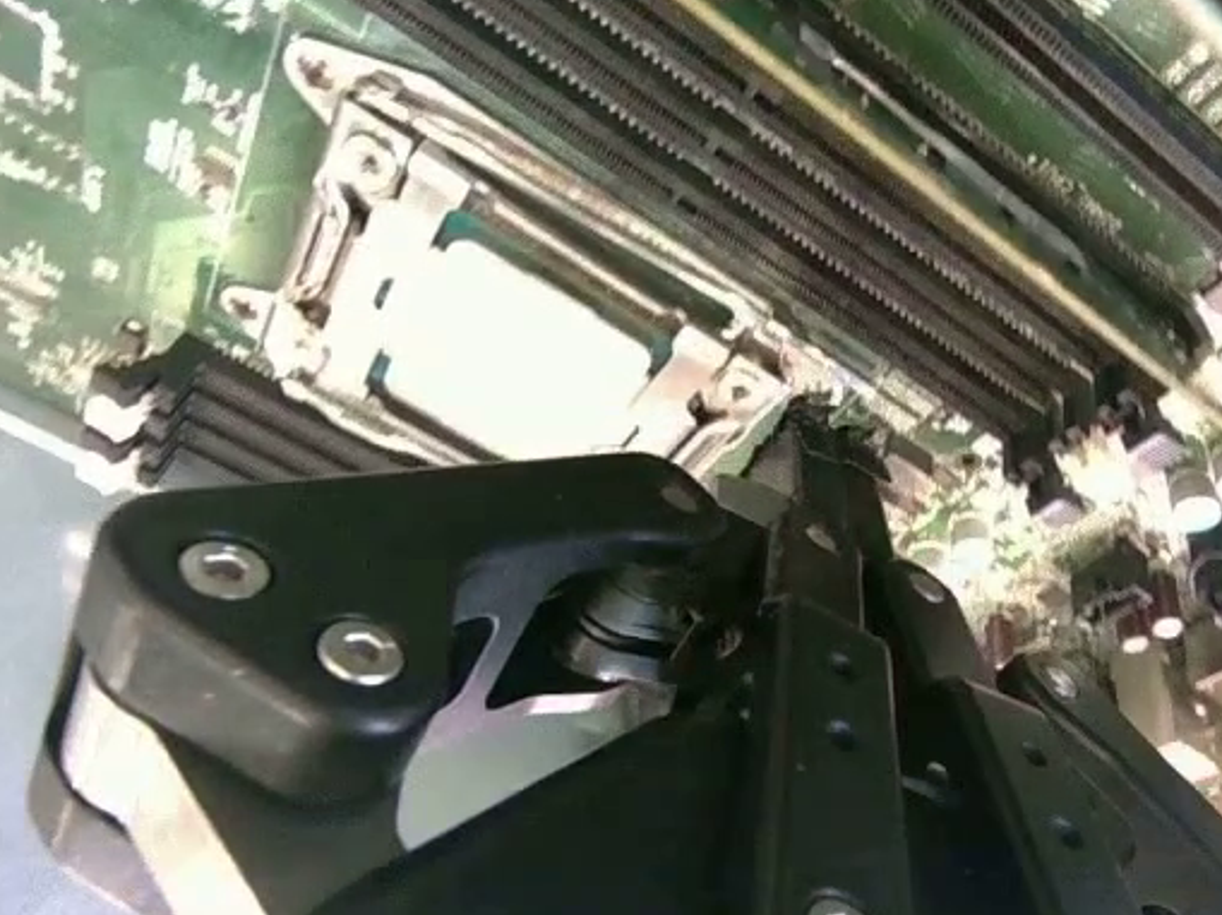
To put the cover located at (x=349, y=236) at the dark linkage, which way in the frame must it move? Answer with up or down.
down

which direction does the dark linkage need to be dragged to reach the cover located at (x=349, y=236), right or left?
left

Is the cpu too broad to fit between fingers with a 30 millimeters opening? Answer yes or no.
yes

Is the dark linkage on the right-hand or left-hand side of the cpu in this picture?
right

